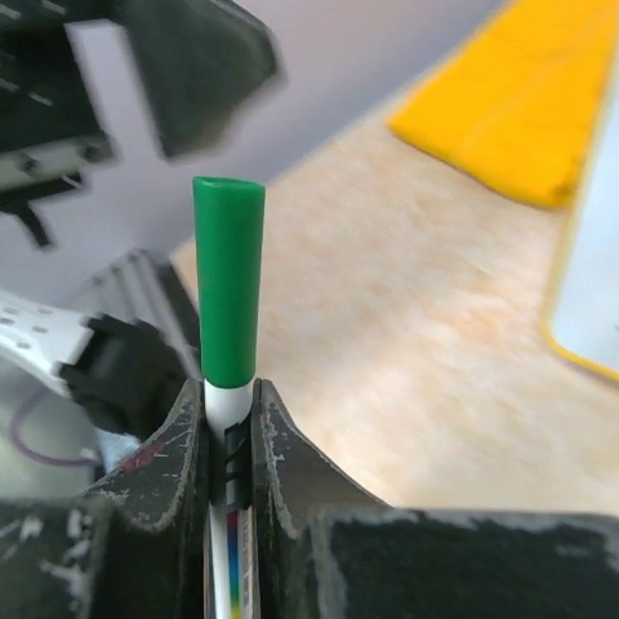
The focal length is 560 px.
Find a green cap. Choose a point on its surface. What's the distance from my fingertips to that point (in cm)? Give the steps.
Where the fingertips would meet: at (236, 390), depth: about 14.9 cm
Green cap: at (230, 199), depth: about 9.3 cm
Forward = object depth - fingertip depth = 9.3 - 14.9 = -5.6 cm
Right of the fingertips: about 0.0 cm
Down from the fingertips: about -3.9 cm
Distance = sqrt(forward^2 + right^2 + down^2) = sqrt((-5.6)^2 + 0.0^2 + (-3.9)^2) = 6.8 cm
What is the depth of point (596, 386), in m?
0.408
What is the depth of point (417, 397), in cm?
46.9
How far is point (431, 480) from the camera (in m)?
0.423
